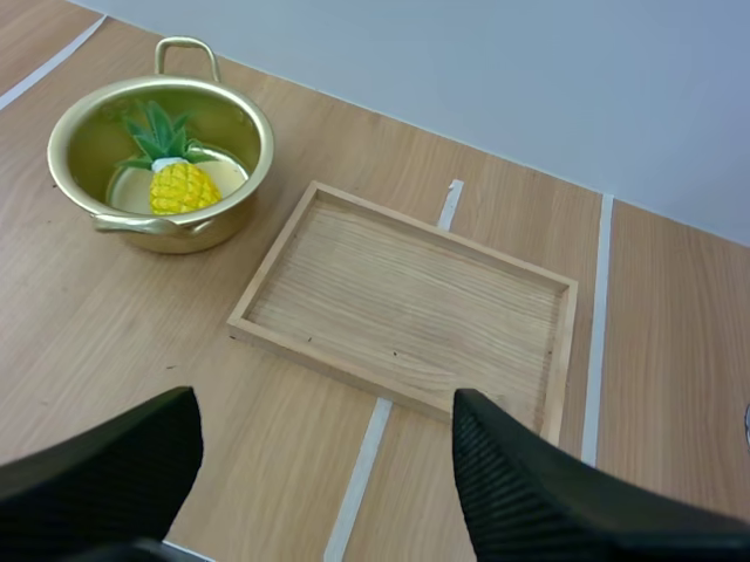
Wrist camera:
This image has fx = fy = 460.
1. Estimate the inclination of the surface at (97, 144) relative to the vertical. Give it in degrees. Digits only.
9
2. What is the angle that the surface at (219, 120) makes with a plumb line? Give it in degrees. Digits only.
11
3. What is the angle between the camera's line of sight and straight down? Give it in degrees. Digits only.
32
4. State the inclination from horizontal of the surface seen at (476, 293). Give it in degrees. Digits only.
0
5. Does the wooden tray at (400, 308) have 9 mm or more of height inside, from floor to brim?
yes
